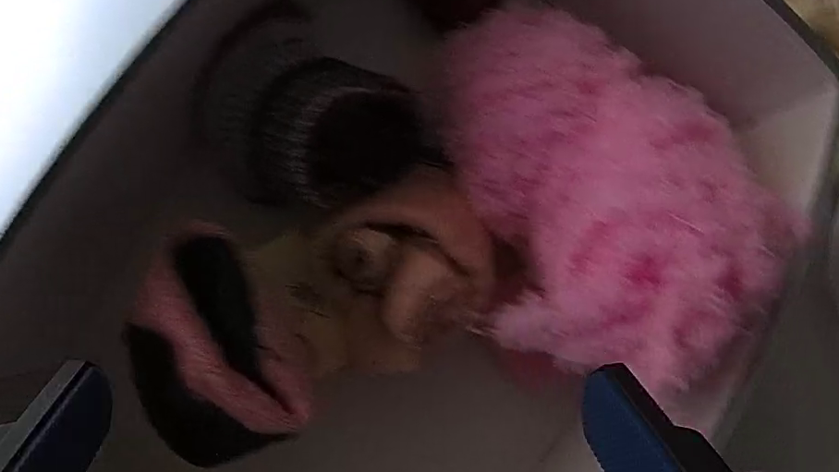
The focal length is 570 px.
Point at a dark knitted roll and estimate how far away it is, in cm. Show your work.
Position in the image: (335, 135)
Opposite edges: (254, 169), (410, 93)
Size in pixels = √((410 − 254)² + (169 − 93)²) = 174 px
Actual size ≈ 5.6 cm
Distance from the camera = focal length × actual size ÷ size in pixels = 570 × 5.6 ÷ 174 = 18.3 cm
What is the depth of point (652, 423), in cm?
7.8
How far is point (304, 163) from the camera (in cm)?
16.9
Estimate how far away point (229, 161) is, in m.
0.195
